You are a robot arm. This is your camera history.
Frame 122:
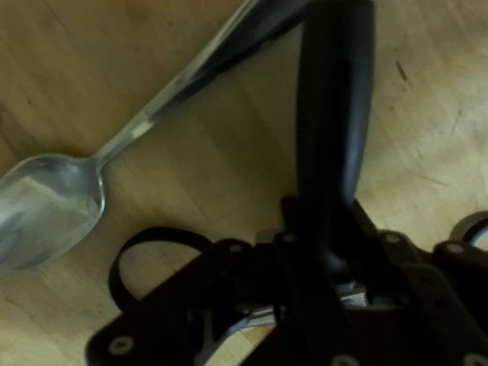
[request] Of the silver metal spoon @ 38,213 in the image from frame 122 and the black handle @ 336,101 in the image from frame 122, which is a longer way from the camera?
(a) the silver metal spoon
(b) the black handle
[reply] (a)
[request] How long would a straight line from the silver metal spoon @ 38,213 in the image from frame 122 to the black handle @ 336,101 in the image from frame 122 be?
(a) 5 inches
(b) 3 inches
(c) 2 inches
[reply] (a)
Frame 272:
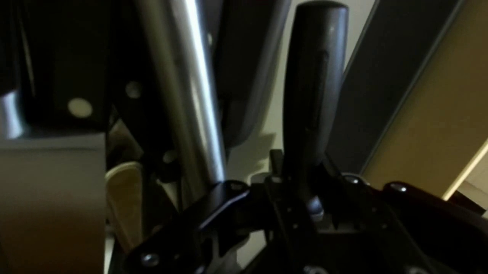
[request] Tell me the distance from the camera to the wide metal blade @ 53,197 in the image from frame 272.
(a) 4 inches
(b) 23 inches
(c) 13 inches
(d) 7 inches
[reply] (a)
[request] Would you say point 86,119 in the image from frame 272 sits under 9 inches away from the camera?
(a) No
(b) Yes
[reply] (b)
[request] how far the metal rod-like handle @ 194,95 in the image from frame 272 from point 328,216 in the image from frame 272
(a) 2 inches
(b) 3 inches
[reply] (b)
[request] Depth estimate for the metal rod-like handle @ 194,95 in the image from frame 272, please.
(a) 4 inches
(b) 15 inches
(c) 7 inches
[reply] (a)
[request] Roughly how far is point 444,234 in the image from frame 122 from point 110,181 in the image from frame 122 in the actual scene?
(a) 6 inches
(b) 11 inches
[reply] (a)
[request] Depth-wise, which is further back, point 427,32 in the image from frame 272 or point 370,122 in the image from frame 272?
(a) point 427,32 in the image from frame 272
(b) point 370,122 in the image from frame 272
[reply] (b)
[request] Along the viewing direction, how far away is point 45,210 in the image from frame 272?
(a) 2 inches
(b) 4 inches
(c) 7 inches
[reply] (b)
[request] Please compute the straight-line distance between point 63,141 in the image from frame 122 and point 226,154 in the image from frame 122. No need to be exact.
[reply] 3 inches
